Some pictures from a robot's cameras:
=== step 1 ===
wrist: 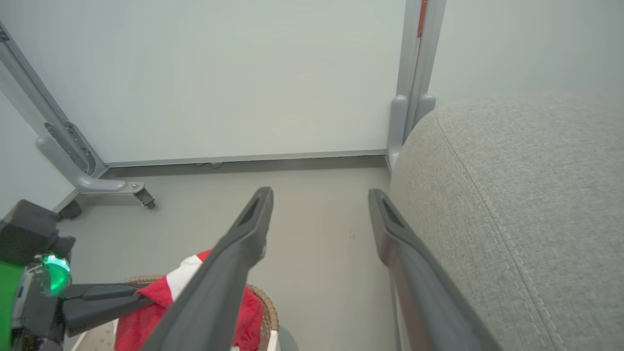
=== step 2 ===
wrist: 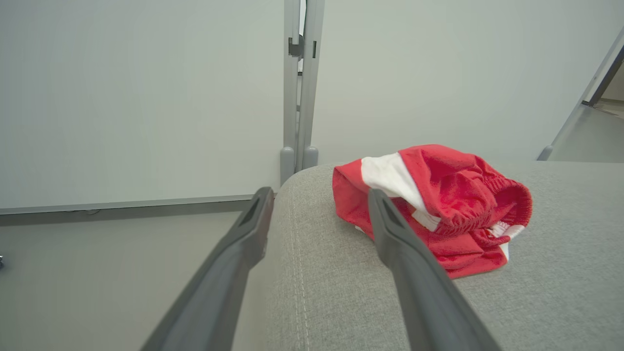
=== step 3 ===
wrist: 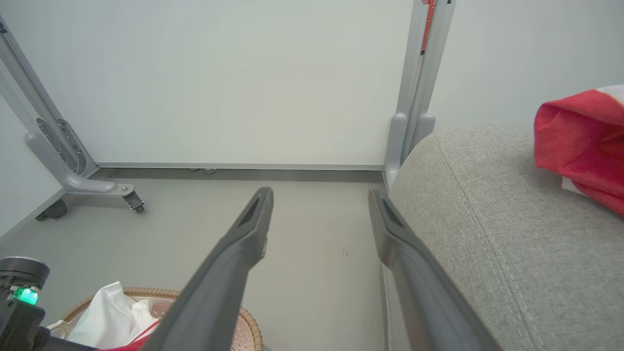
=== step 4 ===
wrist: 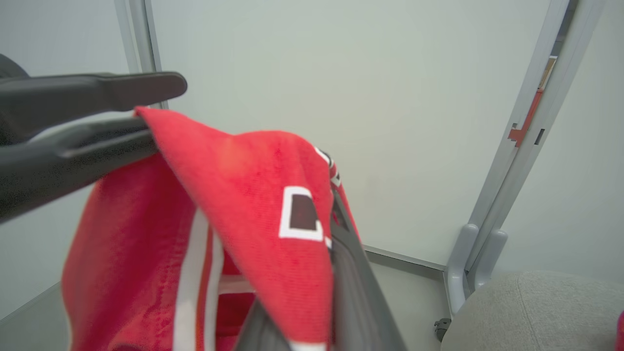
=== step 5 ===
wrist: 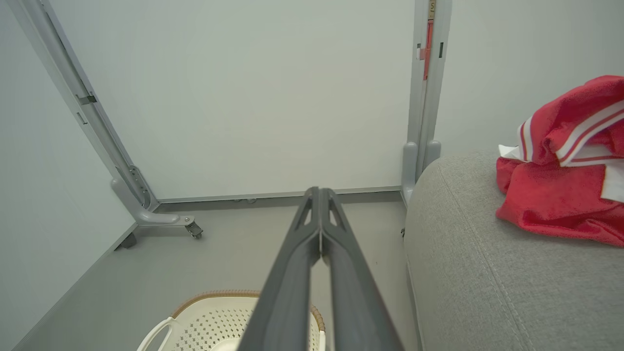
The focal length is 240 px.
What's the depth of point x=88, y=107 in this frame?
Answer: About 71.5 centimetres.
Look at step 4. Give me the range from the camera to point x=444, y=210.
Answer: The depth is 62.2 centimetres.
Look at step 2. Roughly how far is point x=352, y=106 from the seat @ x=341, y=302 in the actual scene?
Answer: Around 52.6 centimetres.
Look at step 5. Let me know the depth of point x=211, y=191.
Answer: The camera is 88.8 centimetres from point x=211, y=191.
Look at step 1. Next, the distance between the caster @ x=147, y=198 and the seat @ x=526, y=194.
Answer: Approximately 81.2 centimetres.
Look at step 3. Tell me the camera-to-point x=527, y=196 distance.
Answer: Point x=527, y=196 sits about 19.4 centimetres away.
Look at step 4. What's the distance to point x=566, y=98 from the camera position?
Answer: 45.0 centimetres, roughly.
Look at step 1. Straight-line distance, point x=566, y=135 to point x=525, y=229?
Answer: Straight line: 12.0 centimetres.
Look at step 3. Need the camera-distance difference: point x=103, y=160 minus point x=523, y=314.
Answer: About 61.5 centimetres further away.
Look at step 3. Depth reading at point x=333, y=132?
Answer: Maybe 63.9 centimetres.
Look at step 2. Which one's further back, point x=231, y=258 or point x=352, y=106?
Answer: Point x=352, y=106, I'd say.
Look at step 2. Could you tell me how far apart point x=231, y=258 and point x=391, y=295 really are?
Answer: Just about 17.5 centimetres.
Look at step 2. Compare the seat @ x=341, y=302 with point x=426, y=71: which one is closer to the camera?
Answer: The closer one is the seat @ x=341, y=302.
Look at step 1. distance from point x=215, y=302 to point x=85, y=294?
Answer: It's about 23.6 centimetres.
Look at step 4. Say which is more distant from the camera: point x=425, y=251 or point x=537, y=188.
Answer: Point x=425, y=251 is farther.
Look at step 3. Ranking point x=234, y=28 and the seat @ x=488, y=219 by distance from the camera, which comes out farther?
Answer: It would be point x=234, y=28.
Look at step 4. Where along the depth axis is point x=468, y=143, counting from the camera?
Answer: 54.3 centimetres, roughly.
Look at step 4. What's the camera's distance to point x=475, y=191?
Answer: Around 57.9 centimetres.
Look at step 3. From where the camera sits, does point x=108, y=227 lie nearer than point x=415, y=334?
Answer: No.
